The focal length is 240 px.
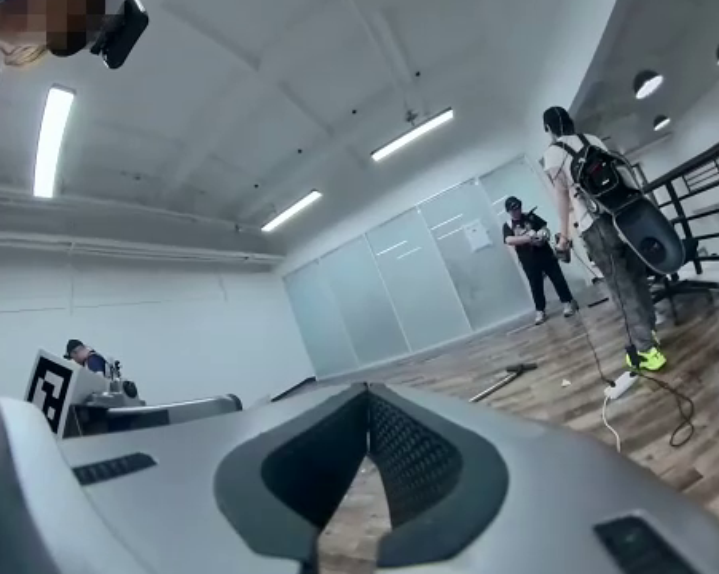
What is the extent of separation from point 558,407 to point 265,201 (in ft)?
16.578

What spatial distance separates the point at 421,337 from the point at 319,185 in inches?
137.30

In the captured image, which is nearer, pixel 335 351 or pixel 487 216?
pixel 487 216

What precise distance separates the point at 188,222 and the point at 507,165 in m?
5.827

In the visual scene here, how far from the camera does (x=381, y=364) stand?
4.517 metres

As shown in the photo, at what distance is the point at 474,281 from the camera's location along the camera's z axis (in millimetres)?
3752

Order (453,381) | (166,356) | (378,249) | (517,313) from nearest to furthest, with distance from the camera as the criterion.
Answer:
(453,381), (166,356), (517,313), (378,249)

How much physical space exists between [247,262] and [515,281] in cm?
502.3

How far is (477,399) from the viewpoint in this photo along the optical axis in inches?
69.12

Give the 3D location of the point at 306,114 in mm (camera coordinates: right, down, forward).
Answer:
(-764, -2448, 2919)

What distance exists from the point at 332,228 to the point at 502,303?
137.11 inches

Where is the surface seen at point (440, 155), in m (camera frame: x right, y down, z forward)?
(1.440, -2.329, 3.797)

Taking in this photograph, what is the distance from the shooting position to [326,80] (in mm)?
2483

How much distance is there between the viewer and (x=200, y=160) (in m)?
2.947

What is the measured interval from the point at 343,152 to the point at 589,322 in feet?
14.155

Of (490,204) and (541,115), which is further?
(490,204)

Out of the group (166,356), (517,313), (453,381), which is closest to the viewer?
(453,381)

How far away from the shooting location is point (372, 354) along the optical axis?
181.22 inches

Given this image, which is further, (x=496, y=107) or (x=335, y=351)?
(x=335, y=351)

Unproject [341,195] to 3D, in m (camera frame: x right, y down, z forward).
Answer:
(-0.361, -1.854, 4.663)

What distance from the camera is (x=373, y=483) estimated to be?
1.260m

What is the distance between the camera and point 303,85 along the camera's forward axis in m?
2.458

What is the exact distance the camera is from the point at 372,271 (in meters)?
4.503
